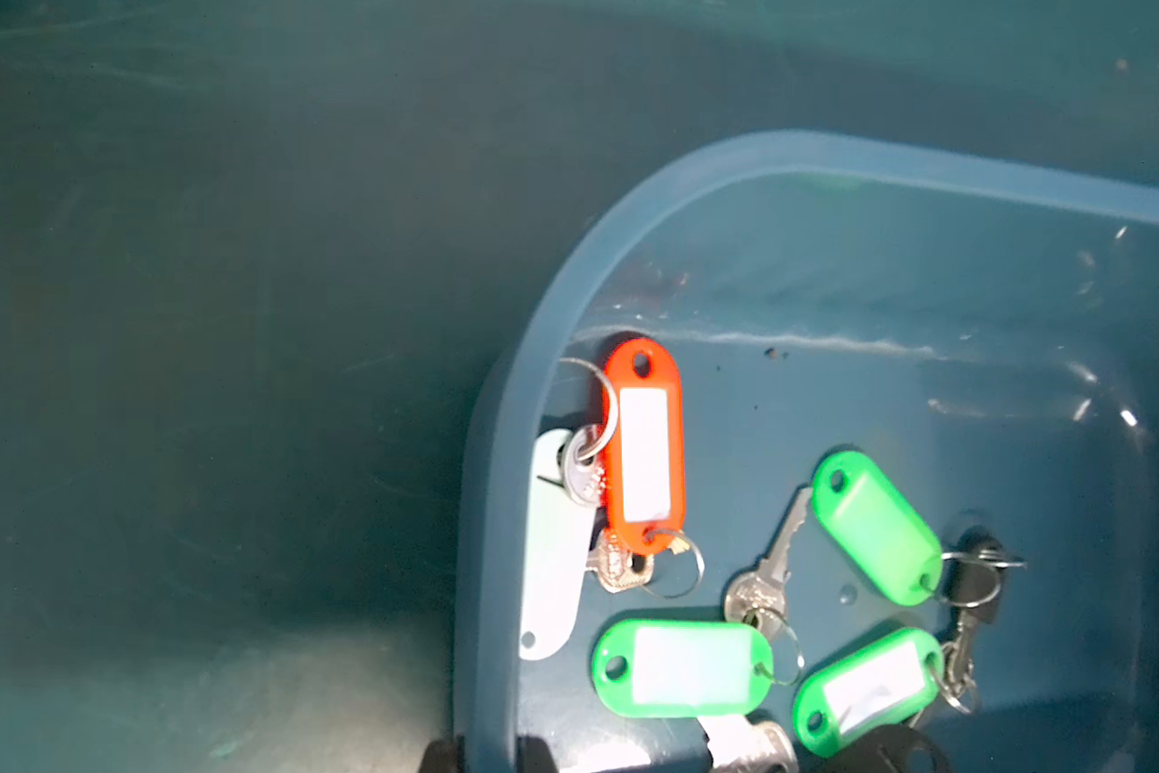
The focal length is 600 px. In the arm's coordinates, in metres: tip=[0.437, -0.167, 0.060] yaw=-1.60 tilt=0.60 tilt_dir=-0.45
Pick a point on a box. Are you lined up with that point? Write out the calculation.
Box: pixel (1035, 186)
Where the gripper would land if lowered straight down: (434, 630)
Gap right in the picture ≈ 0.099 m
Gap up in the picture ≈ 0.085 m
Picture right, in the arm's axes = (cos(yaw), sin(yaw)) = (cos(-1.60), sin(-1.60)) = (-0.029, -1.000)
Picture up, in the arm's axes = (-sin(yaw), cos(yaw)) = (1.000, -0.029)
Move = gap right × picture right + gap up × picture up = 0.099 × (-0.029, -1.000) + 0.085 × (1.000, -0.029) = (0.082, -0.101) m
Target = tip + move = (0.437, -0.167) + (0.082, -0.101) = (0.519, -0.268) m
Length of the move = √(0.082² + (-0.101)²) = 0.130 m
Lined up (within 0.02 m)? 0.130 ≥ 0.02, so no
